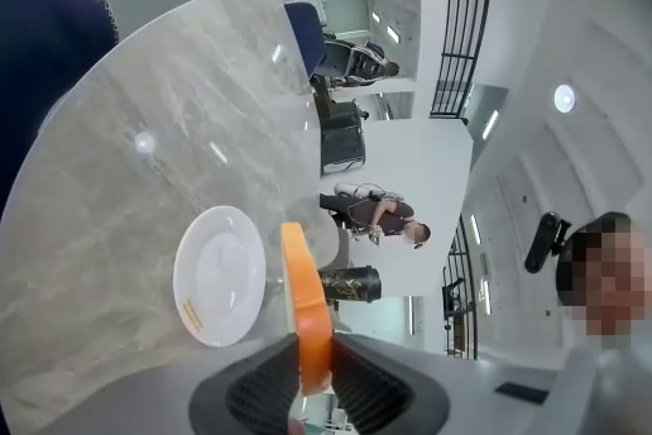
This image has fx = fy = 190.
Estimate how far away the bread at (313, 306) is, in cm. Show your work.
Actual size ≈ 1.9 cm
Edges: (292, 309), (326, 305)
Size in pixels = sqrt((326 - 292)^2 + (309 - 305)^2) = 34 px
Depth = focal length * actual size / size in pixels = 190 * 1.9 / 34 = 10.6 cm
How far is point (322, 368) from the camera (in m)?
0.102
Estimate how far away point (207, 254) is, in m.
0.176
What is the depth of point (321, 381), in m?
0.103
